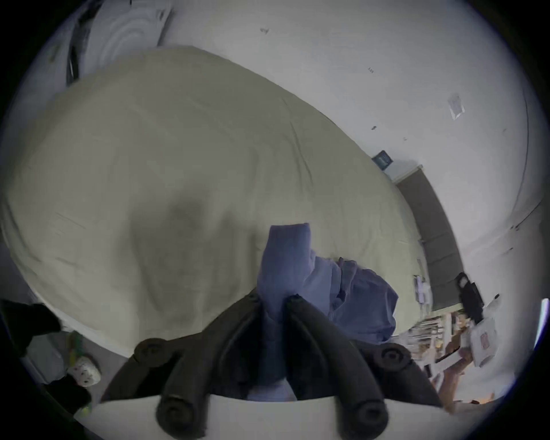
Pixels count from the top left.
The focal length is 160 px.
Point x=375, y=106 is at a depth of 31 inches.
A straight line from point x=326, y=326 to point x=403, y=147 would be 61 inches long.
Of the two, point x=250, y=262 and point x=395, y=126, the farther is point x=395, y=126.
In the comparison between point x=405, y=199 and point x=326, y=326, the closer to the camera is point x=326, y=326.
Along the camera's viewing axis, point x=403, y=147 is 39 inches out.
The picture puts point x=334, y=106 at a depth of 34 inches.
